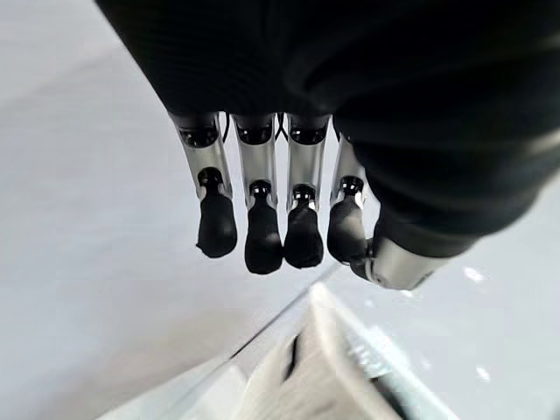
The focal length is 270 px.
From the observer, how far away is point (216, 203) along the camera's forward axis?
133 mm

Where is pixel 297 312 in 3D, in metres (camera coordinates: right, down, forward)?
(0.029, 0.215, 0.676)

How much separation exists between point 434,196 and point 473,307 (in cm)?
84.9

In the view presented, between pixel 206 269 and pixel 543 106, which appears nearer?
pixel 543 106

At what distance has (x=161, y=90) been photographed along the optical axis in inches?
2.67

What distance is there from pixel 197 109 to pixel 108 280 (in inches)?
27.94

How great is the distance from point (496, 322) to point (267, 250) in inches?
33.76

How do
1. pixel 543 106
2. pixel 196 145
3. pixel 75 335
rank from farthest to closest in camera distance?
pixel 75 335 → pixel 196 145 → pixel 543 106

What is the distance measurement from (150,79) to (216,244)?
8.0 centimetres

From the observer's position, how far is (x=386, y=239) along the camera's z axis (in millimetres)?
88

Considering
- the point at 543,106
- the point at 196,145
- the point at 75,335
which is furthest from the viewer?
the point at 75,335

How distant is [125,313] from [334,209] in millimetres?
670

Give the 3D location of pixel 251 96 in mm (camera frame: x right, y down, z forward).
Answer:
(-8, -31, 65)

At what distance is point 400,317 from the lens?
2.295 ft

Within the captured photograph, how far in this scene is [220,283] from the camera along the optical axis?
0.680m

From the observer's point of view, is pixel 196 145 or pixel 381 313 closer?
pixel 196 145

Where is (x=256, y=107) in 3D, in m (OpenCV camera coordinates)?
(-0.007, -0.030, 0.069)

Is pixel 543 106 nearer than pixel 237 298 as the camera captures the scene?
Yes

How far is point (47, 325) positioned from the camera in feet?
1.954

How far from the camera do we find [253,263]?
0.447ft

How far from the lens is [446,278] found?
2.479ft

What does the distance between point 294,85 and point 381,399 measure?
0.145 meters

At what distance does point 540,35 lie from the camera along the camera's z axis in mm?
35
